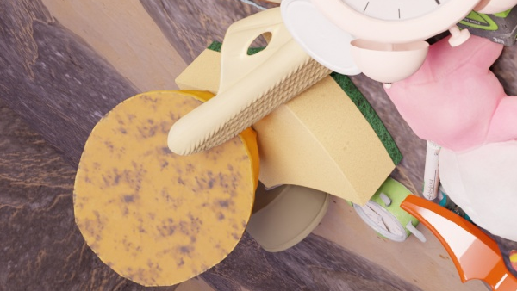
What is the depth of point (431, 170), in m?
0.818
